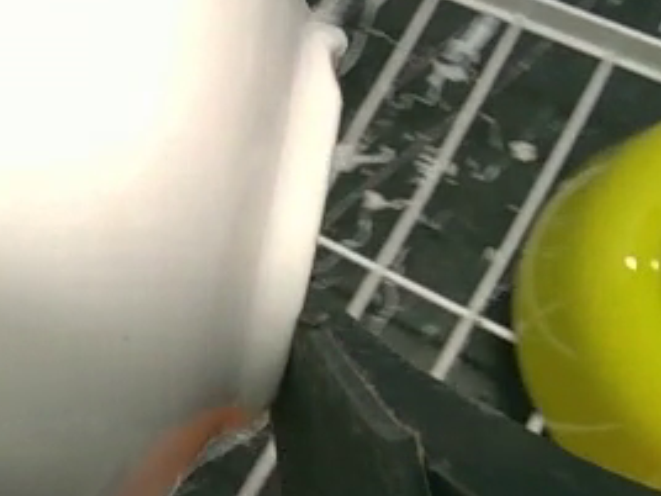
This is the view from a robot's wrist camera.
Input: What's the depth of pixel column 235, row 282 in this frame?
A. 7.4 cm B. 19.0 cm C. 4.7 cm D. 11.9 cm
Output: D
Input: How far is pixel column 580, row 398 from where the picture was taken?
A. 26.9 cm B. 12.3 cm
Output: A
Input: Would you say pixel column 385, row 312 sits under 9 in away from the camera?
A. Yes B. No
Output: B
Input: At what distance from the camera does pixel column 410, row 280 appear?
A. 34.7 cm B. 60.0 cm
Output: A
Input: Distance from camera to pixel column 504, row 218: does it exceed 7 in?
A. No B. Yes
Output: B
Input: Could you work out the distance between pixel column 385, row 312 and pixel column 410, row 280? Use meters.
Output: 0.013 m.
